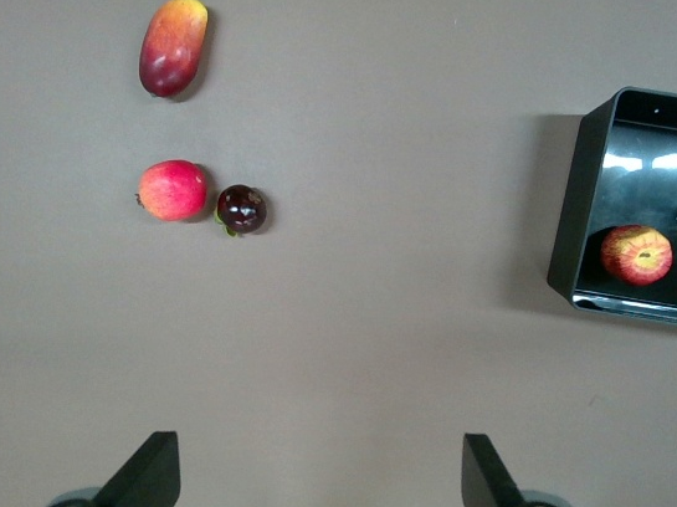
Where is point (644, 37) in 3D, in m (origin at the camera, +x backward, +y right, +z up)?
(-0.586, 0.373, 0.263)

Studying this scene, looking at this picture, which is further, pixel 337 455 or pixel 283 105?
pixel 337 455

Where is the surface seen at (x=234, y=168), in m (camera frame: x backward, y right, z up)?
(-0.635, -0.135, 0.110)

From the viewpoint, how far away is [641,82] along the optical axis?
59.1 cm

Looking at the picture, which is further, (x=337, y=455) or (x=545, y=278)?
(x=337, y=455)

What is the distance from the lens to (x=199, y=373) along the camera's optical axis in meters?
0.667

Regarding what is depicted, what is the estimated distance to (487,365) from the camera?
63.9 cm

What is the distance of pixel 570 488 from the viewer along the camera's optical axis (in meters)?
0.648

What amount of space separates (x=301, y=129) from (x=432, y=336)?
12.62 inches

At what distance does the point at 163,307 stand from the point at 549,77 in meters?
0.584

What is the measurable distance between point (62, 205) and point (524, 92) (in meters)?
0.621

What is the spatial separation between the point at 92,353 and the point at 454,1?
26.24 inches

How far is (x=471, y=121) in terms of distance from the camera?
0.610m

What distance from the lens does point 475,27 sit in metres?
0.599

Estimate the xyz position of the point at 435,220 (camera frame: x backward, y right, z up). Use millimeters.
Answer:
(-625, 126, 42)

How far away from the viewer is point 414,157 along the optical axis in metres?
0.619

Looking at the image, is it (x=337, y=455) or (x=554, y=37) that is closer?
(x=554, y=37)

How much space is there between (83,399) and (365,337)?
1.356 feet

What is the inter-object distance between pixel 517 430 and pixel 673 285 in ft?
0.923

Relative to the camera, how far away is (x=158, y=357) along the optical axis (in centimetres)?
66.9

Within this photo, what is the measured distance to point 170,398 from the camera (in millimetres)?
674
